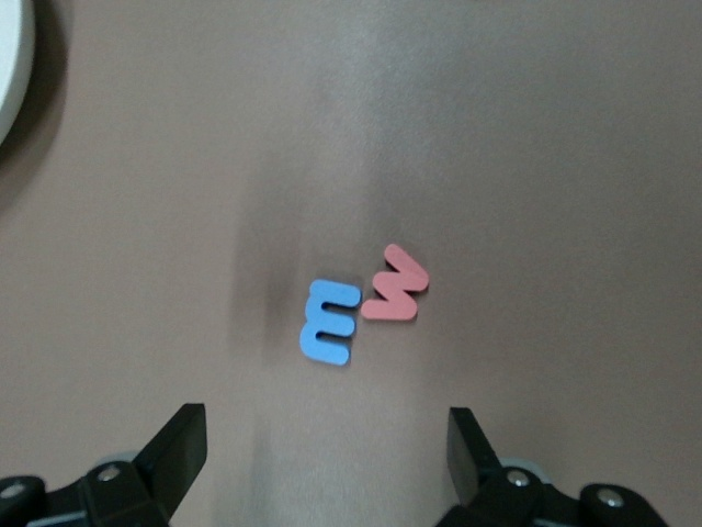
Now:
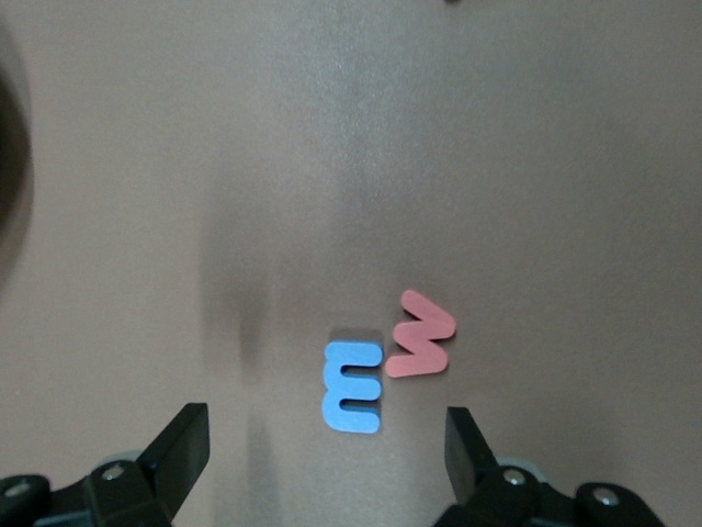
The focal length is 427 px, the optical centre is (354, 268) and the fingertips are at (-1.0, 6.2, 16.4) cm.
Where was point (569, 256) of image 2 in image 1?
[538, 237]
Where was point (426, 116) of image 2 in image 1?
[433, 93]
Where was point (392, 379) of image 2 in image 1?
[365, 320]
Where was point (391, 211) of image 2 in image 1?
[388, 173]
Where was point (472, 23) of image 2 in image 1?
[487, 16]
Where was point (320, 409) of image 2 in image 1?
[298, 338]
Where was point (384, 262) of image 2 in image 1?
[375, 218]
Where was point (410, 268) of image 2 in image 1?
[397, 226]
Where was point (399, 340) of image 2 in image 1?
[377, 287]
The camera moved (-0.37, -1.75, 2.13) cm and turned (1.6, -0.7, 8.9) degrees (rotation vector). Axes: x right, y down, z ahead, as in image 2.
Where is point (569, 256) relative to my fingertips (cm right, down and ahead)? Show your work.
Same point in image 1: (538, 237)
Lens distortion: small
Without the rotation = (538, 237) rotated by (-1.6, 0.7, -8.9) degrees = (538, 220)
Parallax in y = 220 − 256 = -36 px
Pixels from centre = 220 − 268 = -48 px
Depth = (focal length × move down − pixels from centre × move ahead) / parallax = (427 × (-1.75) − (-48) × 2.13) / (-36) = (-747.25 − (-102.24)) / (-36) = -645.01 / (-36) = 17.9 cm
Right of the camera = (x − centre x) × depth / focal length = (569 − 354) × 17.9 / 427 = 9.0 cm
Down from the camera = (y − centre y) × depth / focal length = (256 − 268) × 17.9 / 427 = -0.5 cm
From the fingertips = (right, down, depth) − fingertips = (9.0, -0.5, 17.9) − (-1.0, 6.2, 16.4) = (10.0, -6.7, 1.5) cm
Between the fingers? no
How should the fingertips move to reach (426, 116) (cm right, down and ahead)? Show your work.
Same point in image 1: (433, 93)
Lens distortion: small
Without the rotation = (433, 93) rotated by (-1.6, 0.7, -8.9) degrees = (411, 96)
Parallax in y = 96 − 116 = -20 px
Pixels from centre = 96 − 268 = -172 px
Depth = (focal length × move down − pixels from centre × move ahead) / parallax = (427 × (-1.75) − (-172) × 2.13) / (-20) = (-747.25 − (-366.36)) / (-20) = -380.89 / (-20) = 19.0 cm
Right of the camera = (x − centre x) × depth / focal length = (426 − 354) × 19.0 / 427 = 3.2 cm
Down from the camera = (y − centre y) × depth / focal length = (116 − 268) × 19.0 / 427 = -6.8 cm
From the fingertips = (right, down, depth) − fingertips = (3.2, -6.8, 19.0) − (-1.0, 6.2, 16.4) = (4.2, -13.0, 2.6) cm
Between the fingers? no
